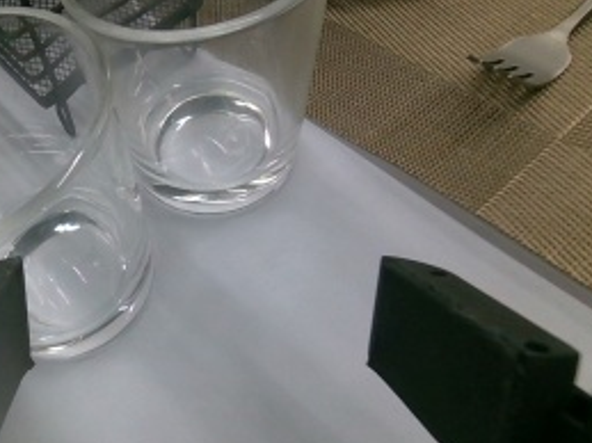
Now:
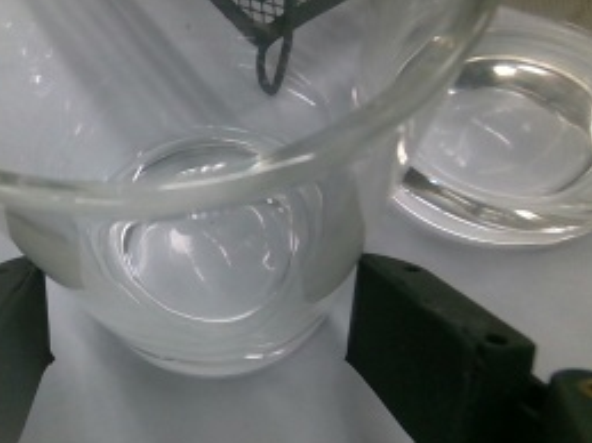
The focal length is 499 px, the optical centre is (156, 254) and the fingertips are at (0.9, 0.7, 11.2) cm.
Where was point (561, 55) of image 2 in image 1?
[237, 87]
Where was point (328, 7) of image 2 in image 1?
[81, 83]
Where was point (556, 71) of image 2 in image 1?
[240, 97]
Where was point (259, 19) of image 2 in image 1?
[40, 91]
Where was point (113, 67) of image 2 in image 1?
out of view
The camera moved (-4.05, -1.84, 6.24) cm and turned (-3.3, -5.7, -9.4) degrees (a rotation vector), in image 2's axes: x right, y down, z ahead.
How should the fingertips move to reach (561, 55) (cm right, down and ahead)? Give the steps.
Same point in image 1: (237, 87)
Lens distortion: small
Corrected for the turn = (237, 87) rotated by (3.3, 5.7, 9.4) degrees = (321, 70)
Parallax in x = 321 - 561 = -240 px
Pixels from centre = 321 - 156 = 165 px
Depth = (focal length * move right - pixels from centre * move ahead) / parallax = (499 * (-4.05) - 165 * 6.24) / (-240) = (-2020.95 - 1029.6) / (-240) = -3050.55 / (-240) = 12.7 cm
Right of the camera = (x - centre x) * depth / focal length = (561 - 156) * 12.7 / 499 = 10.3 cm
Down from the camera = (y - centre y) * depth / focal length = (55 - 254) * 12.7 / 499 = -5.1 cm
Offset = (right, down, depth) - fingertips = (10.3, -5.1, 12.7) - (0.9, 0.7, 11.2) = (9.4, -5.8, 1.5) cm
Between the fingers? no
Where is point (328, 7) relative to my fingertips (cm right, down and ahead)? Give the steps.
Same point in image 1: (81, 83)
Lens distortion: small
Corrected for the turn = (81, 83) rotated by (3.3, 5.7, 9.4) degrees = (161, 46)
Parallax in x = 161 - 328 = -167 px
Pixels from centre = 161 - 156 = 5 px
Depth = (focal length * move right - pixels from centre * move ahead) / parallax = (499 * (-4.05) - 5 * 6.24) / (-167) = (-2020.95 - 31.2) / (-167) = -2052.15 / (-167) = 12.3 cm
Right of the camera = (x - centre x) * depth / focal length = (328 - 156) * 12.3 / 499 = 4.2 cm
Down from the camera = (y - centre y) * depth / focal length = (7 - 254) * 12.3 / 499 = -6.1 cm
Offset = (right, down, depth) - fingertips = (4.2, -6.1, 12.3) - (0.9, 0.7, 11.2) = (3.3, -6.8, 1.1) cm
Between the fingers? no
